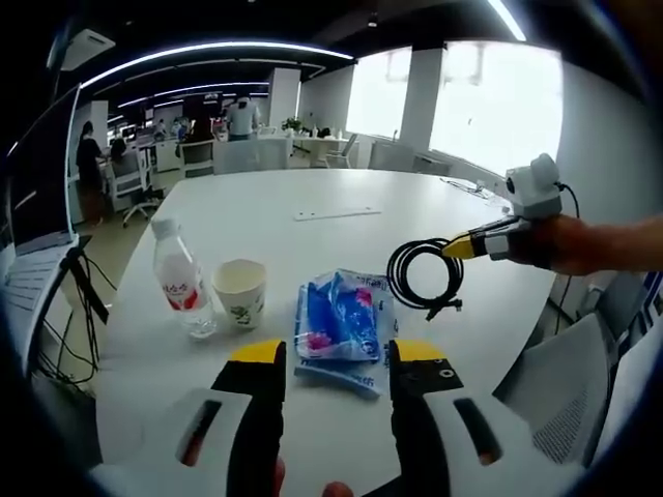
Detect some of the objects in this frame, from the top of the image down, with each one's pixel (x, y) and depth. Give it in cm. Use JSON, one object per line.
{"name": "green potted plant", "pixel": [293, 123], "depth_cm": 333.6}
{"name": "white office chair", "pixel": [272, 153], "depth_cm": 113.7}
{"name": "white office chair", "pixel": [384, 155], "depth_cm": 237.3}
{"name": "white office chair", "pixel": [338, 156], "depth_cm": 315.6}
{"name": "gray chair", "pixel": [234, 156], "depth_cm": 102.9}
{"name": "white office chair", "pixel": [198, 157], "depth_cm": 191.4}
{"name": "clear plastic bottle", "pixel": [176, 268], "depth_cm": 18.4}
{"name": "paper cup", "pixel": [239, 285], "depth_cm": 27.9}
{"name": "blue plastic package", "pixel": [340, 312], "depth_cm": 28.5}
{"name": "blue plastic package", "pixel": [367, 379], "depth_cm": 22.2}

